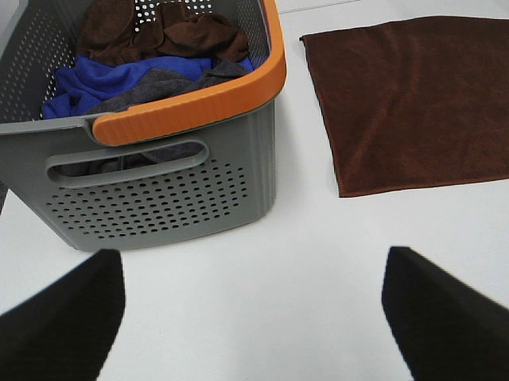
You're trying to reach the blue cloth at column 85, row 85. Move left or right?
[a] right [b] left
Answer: [b] left
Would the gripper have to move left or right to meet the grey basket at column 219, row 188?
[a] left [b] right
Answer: [a] left
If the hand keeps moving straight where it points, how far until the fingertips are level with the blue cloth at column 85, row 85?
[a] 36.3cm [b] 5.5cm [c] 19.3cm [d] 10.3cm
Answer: [a] 36.3cm
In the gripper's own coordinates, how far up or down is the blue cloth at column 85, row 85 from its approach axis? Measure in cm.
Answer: 0.6cm up.
